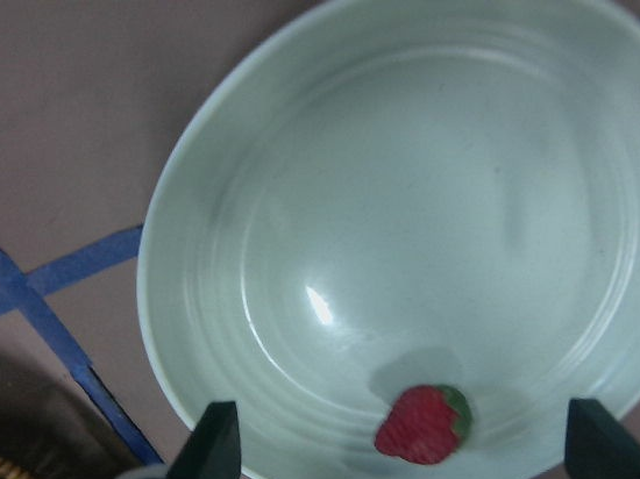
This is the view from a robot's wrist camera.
nearer the camera, the plate @ (461, 192) or the strawberry @ (427, 423)	The plate.
width (the strawberry @ (427, 423))	3.2 centimeters.
